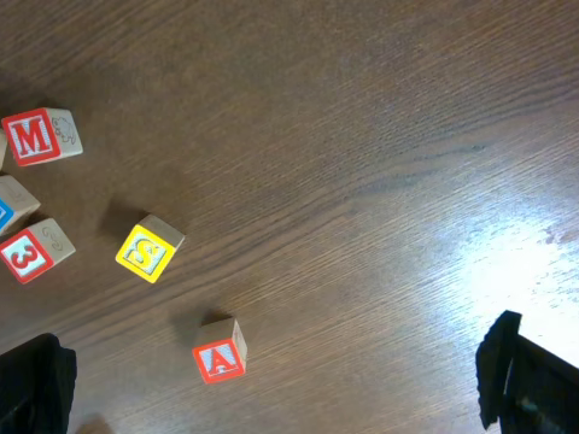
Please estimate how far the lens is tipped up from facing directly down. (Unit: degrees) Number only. 14
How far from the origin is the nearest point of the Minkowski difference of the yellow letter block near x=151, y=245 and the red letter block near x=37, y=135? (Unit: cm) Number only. 6
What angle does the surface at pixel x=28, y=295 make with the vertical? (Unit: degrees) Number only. 90
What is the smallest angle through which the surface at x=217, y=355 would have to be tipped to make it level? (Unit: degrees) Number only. 1
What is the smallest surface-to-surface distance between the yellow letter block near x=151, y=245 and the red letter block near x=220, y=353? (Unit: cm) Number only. 5
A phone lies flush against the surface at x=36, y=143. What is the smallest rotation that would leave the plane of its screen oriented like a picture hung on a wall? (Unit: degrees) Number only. 89
